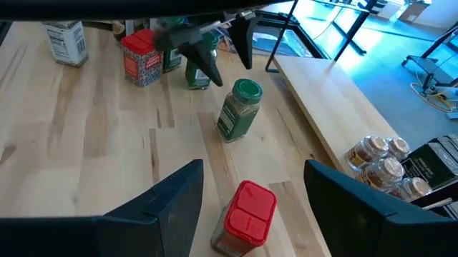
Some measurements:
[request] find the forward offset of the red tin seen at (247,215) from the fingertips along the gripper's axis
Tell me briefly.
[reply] About 10.3 cm along the axis.
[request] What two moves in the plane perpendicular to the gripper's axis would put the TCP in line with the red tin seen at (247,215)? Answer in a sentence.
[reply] It's 0.3 cm right and 11.7 cm down in the gripper's frame.
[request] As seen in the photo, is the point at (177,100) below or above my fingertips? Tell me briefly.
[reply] In the photo, the point at (177,100) is above the fingertips.
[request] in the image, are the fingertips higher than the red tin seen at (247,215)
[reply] Yes.
